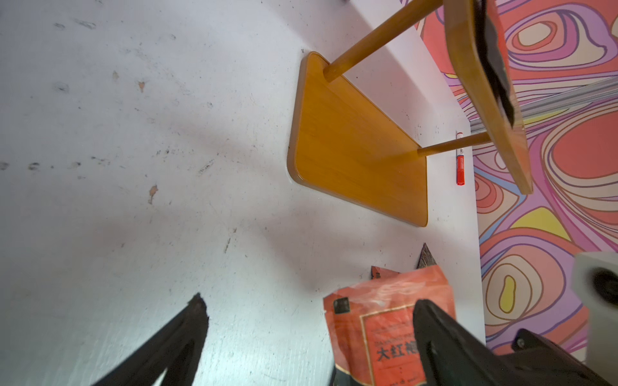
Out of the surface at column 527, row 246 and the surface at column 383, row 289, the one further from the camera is the surface at column 527, row 246.
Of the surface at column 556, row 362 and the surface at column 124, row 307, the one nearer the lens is the surface at column 124, row 307.
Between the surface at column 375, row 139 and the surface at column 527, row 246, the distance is 64.6 centimetres.
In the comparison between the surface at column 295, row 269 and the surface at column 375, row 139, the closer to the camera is the surface at column 295, row 269.
